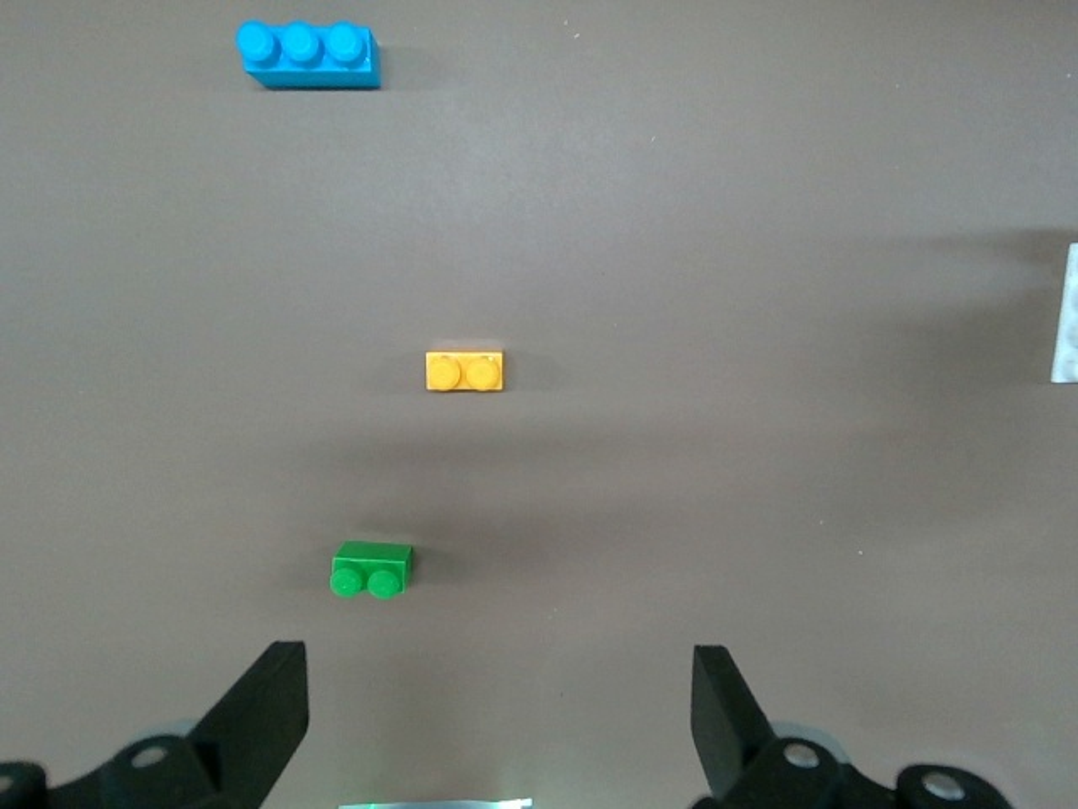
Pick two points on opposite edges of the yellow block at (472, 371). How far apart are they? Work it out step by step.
Actual size ≈ 6.1 cm
Edge pixels: (426, 371), (502, 371)
Apparent size = 502 - 426 = 76 px
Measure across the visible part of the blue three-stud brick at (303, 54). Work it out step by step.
Actual size ≈ 9.8 cm
Edge pixels: (241, 54), (378, 54)
Apparent size = 378 - 241 = 137 px
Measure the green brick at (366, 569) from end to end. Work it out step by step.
Actual size ≈ 6.5 cm
Edge pixels: (332, 569), (410, 569)
Apparent size = 410 - 332 = 78 px
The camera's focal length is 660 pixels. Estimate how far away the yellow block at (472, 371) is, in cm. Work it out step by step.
Depth = focal length · actual size / apparent size = 660 · 6.1 / 76 = 53.0 cm
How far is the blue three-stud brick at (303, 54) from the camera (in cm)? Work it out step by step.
Depth = focal length · actual size / apparent size = 660 · 9.8 / 137 = 47.2 cm
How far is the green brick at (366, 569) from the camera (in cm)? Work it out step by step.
Depth = focal length · actual size / apparent size = 660 · 6.5 / 78 = 55.0 cm
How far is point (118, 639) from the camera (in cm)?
60.9
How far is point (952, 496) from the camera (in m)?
0.626
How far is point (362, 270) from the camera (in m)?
0.556
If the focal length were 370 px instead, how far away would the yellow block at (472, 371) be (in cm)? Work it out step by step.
Depth = focal length · actual size / apparent size = 370 · 6.1 / 76 = 29.7 cm
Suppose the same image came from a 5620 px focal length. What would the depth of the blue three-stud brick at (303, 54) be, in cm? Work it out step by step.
Depth = focal length · actual size / apparent size = 5620 · 9.8 / 137 = 402.0 cm
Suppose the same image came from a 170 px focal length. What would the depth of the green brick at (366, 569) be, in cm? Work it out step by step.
Depth = focal length · actual size / apparent size = 170 · 6.5 / 78 = 14.2 cm
